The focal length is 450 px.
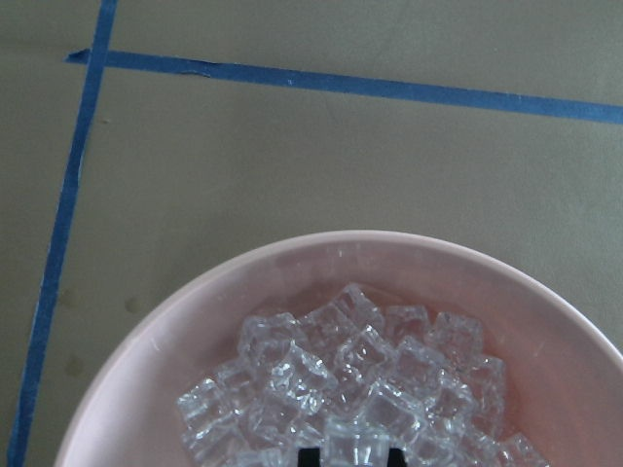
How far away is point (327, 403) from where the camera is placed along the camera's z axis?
19.2 cm

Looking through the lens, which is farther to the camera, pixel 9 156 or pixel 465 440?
pixel 9 156

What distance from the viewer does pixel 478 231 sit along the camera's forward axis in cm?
24.4

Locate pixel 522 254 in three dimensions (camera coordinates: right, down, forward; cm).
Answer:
(11.3, 1.2, 24.2)

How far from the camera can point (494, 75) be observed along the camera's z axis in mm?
254

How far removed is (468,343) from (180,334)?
12.0 centimetres

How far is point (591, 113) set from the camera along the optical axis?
0.25 metres

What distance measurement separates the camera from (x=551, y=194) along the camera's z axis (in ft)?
0.80

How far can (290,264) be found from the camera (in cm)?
16.0

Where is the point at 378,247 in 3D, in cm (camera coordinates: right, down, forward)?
(2.2, 0.5, 15.1)

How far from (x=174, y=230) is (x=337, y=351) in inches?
4.56

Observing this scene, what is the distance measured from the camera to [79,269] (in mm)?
250

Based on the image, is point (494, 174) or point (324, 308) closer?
point (324, 308)

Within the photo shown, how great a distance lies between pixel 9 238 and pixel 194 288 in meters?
0.17

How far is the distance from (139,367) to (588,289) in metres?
0.22

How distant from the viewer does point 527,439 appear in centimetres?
19.8

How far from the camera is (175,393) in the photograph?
0.627 feet

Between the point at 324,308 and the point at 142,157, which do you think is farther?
the point at 142,157

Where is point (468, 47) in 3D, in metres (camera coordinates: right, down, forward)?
(0.089, -0.105, 0.256)

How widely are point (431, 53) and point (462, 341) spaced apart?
0.16 metres

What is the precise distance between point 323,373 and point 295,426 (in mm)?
25
